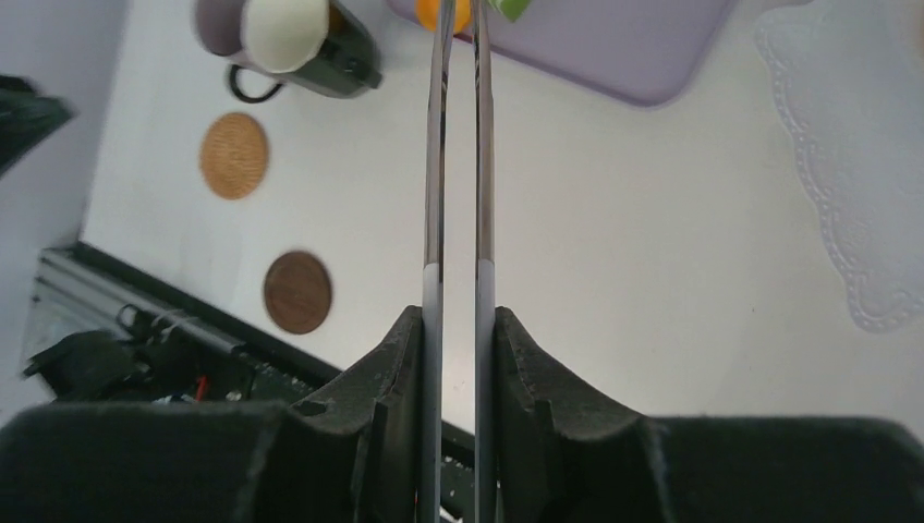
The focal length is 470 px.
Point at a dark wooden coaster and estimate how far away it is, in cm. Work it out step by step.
Position in the image: (296, 283)
Edges: (298, 252), (298, 333)
Size in the image = 333 - 252 = 81 px
Actual size ≈ 9.0 cm
Depth = focal length * actual size / size in the image = 470 * 9.0 / 81 = 52.2 cm
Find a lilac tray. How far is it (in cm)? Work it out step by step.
Position in the image: (627, 46)
Edges: (498, 53), (705, 53)
Size in the image = 705 - 498 = 207 px
Actual size ≈ 17.3 cm
Depth = focal length * actual size / size in the image = 470 * 17.3 / 207 = 39.3 cm
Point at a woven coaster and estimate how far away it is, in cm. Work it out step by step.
Position in the image: (235, 149)
Edges: (233, 113), (233, 198)
Size in the image = 198 - 113 = 85 px
Actual size ≈ 9.8 cm
Depth = focal length * actual size / size in the image = 470 * 9.8 / 85 = 54.2 cm
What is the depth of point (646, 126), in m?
0.39
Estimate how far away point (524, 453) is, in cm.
6.7
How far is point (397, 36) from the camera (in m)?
0.47
